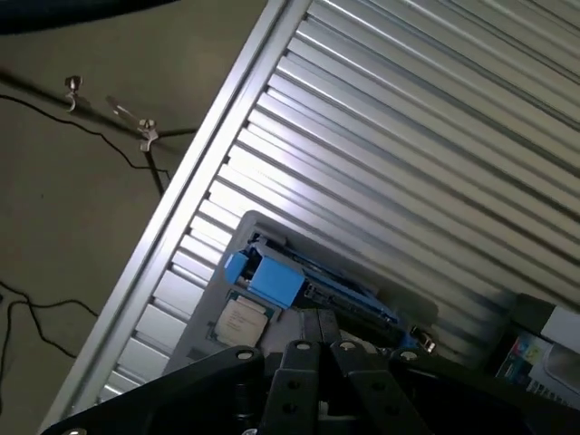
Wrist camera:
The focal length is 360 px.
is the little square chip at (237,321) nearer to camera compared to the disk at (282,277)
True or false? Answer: False
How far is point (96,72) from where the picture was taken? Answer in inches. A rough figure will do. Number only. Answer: 48
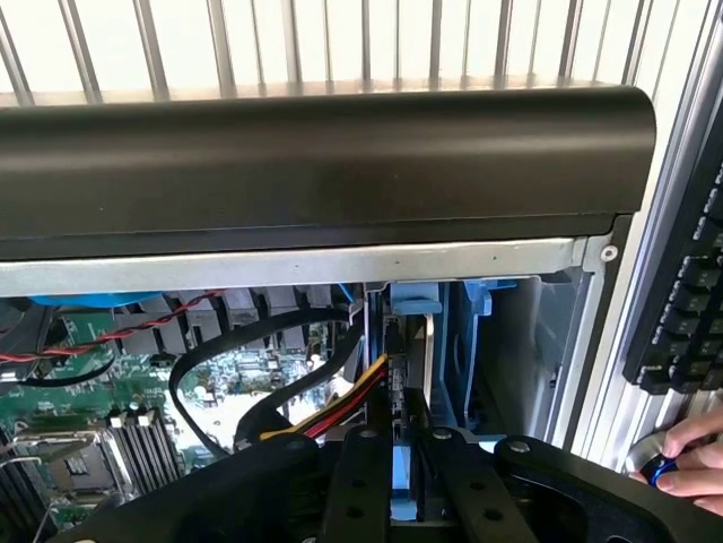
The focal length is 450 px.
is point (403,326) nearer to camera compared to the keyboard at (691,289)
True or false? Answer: True
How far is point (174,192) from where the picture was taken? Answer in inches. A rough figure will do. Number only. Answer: 4
